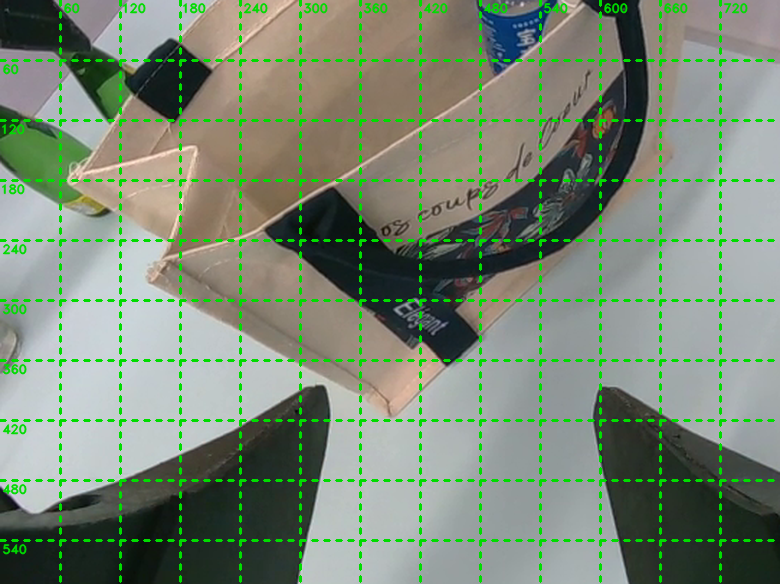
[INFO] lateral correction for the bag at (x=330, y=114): left
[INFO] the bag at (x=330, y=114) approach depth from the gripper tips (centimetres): 29.4
